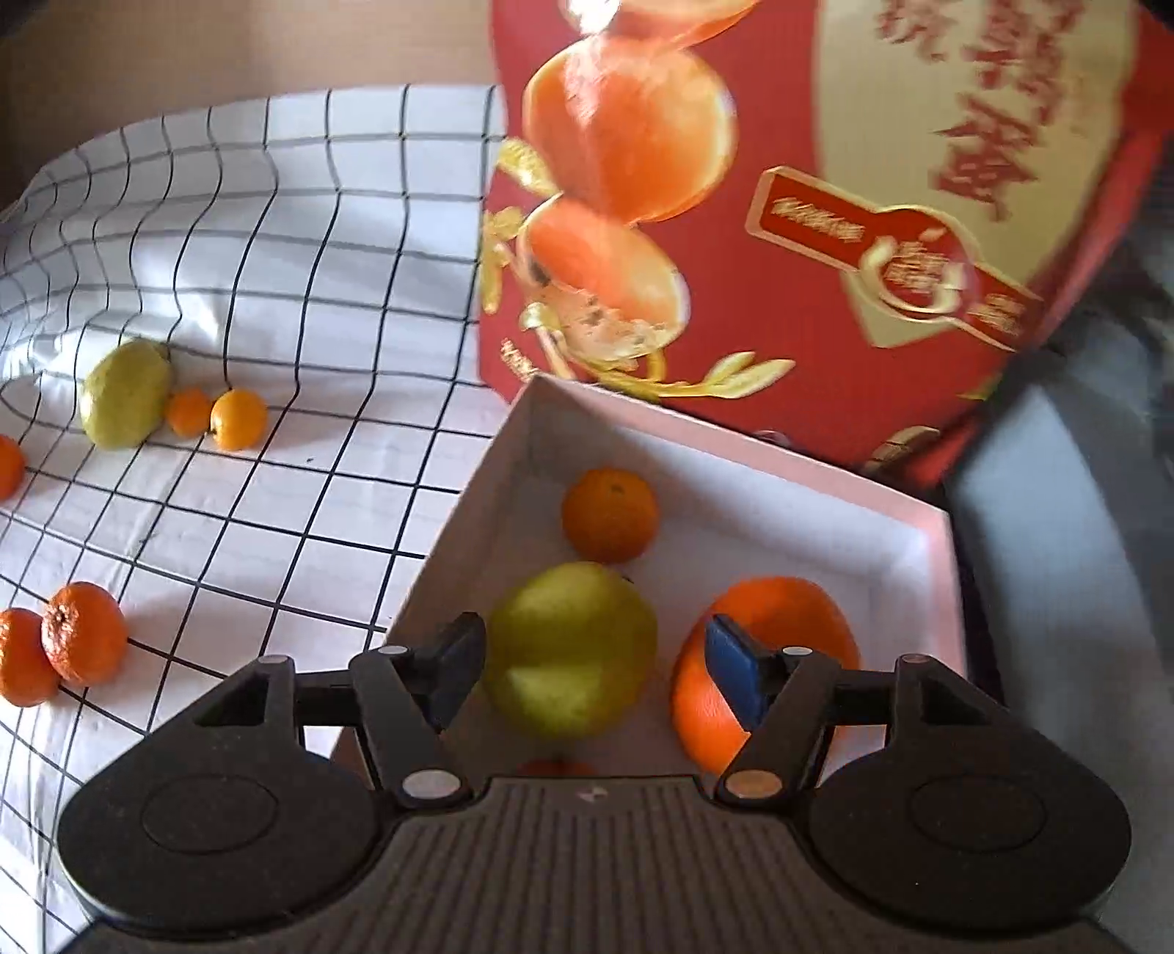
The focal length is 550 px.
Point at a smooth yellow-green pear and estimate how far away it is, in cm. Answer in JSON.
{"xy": [569, 650], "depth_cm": 16.6}
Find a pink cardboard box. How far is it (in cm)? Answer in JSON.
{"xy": [918, 544], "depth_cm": 22.2}
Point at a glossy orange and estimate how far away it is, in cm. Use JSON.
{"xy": [793, 610], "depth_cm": 17.3}
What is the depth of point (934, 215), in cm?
13.9
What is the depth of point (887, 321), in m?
0.172
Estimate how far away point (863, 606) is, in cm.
24.9
